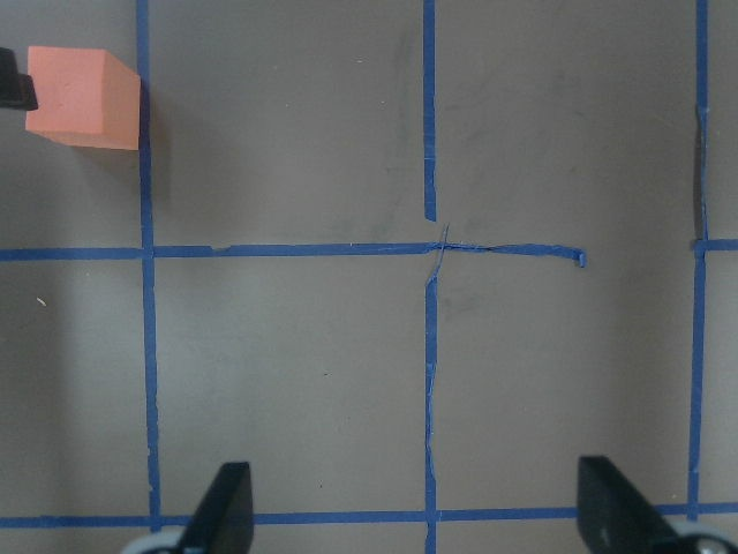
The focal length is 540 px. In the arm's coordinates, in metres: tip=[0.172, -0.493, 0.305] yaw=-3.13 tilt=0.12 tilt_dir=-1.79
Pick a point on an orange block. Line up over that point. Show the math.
Orange block: at (88, 92)
Where the gripper would land: (379, 349)
Offset right in the image ≈ -0.214 m
Offset up in the image ≈ 0.202 m
Image right, in the arm's axes = (cos(yaw), sin(yaw)) = (cos(-3.13), sin(-3.13)) = (-1.000, -0.012)
Image up, in the arm's axes = (-sin(yaw), cos(yaw)) = (0.012, -1.000)
Move = offset right × image right + offset up × image up = -0.214 × (-1.000, -0.012) + 0.202 × (0.012, -1.000) = (0.216, -0.199) m
New position = tip + move = (0.172, -0.493) + (0.216, -0.199) = (0.388, -0.692) m
Distance to move = √(0.216² + (-0.199)²) = 0.294 m
Lined up to begin with (within 0.02 m)? 0.294 ≥ 0.02, so no
